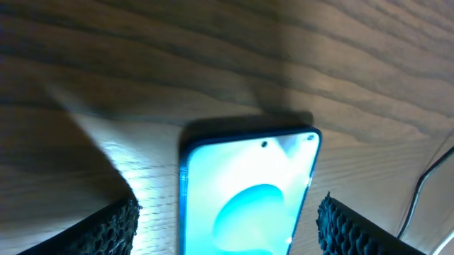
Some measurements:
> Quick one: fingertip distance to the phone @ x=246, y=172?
0.020 meters
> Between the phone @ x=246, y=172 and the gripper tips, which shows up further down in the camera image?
the gripper tips
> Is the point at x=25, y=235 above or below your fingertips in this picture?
below
